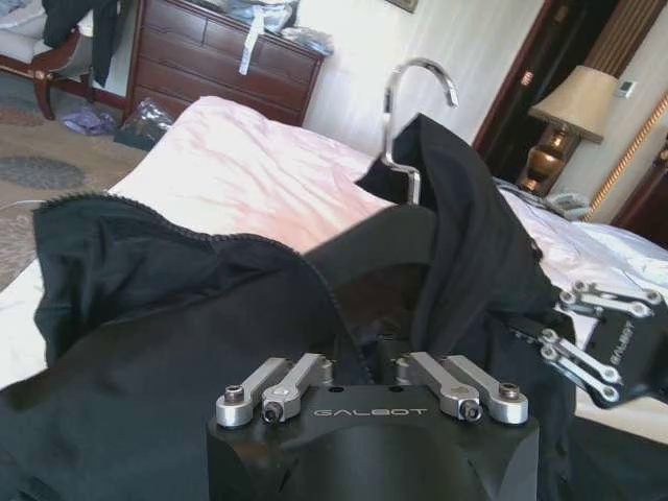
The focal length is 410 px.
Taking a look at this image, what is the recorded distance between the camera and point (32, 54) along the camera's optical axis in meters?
2.278

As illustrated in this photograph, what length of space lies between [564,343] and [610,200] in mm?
2396

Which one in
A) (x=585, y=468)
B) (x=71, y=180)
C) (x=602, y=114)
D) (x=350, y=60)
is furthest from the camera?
(x=350, y=60)

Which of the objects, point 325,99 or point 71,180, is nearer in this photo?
point 71,180

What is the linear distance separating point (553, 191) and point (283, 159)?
7.105 feet

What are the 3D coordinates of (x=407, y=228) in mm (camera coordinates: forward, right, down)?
(285, 49, -19)

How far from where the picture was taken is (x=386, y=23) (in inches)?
124.36

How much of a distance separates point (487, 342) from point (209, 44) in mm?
2862

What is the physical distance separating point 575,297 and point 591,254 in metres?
1.153

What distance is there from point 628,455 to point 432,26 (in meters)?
3.461

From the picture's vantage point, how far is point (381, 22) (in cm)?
315.2

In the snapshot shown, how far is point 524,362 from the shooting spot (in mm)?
333

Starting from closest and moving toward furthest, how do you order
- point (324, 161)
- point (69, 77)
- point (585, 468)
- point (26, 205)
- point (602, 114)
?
1. point (585, 468)
2. point (324, 161)
3. point (26, 205)
4. point (602, 114)
5. point (69, 77)

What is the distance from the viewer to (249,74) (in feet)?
8.981

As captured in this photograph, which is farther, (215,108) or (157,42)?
(157,42)

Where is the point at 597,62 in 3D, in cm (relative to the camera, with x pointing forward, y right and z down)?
(255.4, 163.8, -121.7)

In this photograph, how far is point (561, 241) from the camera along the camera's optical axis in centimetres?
126.3

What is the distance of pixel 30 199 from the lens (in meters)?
1.648

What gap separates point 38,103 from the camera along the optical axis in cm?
256.9

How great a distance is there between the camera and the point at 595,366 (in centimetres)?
29.2

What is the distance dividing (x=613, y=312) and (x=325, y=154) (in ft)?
3.724

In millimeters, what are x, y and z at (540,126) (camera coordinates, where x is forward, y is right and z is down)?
(3498, 1746, -1108)

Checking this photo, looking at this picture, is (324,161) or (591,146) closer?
(324,161)
